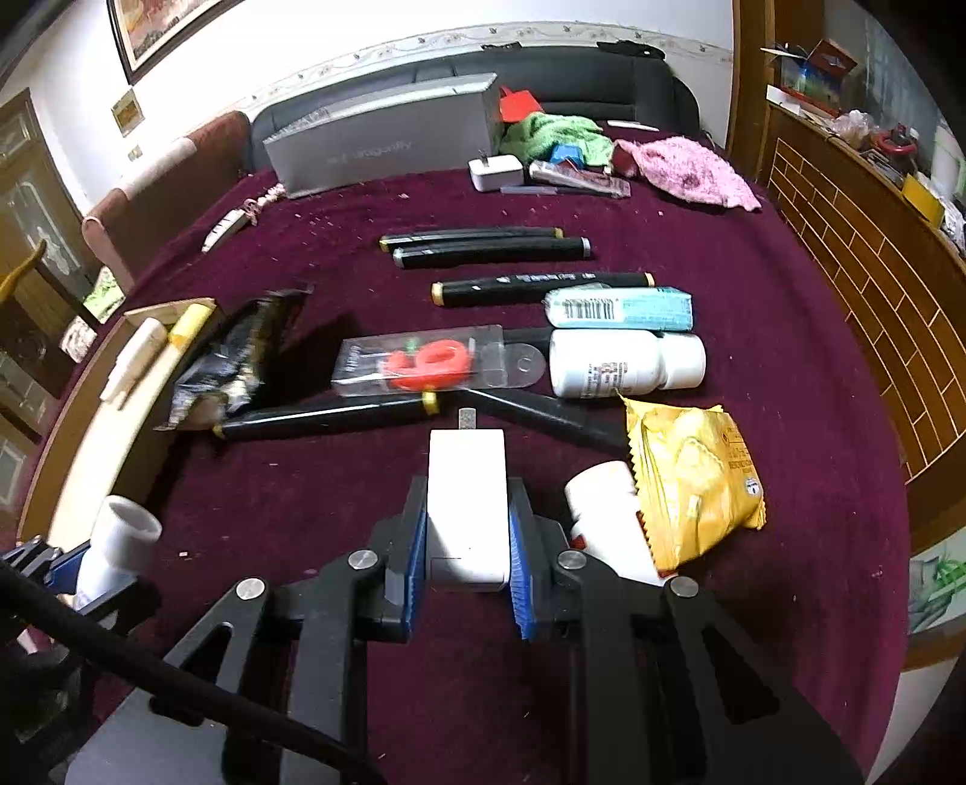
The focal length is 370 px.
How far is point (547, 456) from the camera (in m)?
0.17
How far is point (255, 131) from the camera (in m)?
1.13
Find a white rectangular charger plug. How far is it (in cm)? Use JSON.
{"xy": [467, 496], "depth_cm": 10.2}
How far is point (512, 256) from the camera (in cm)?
25.4
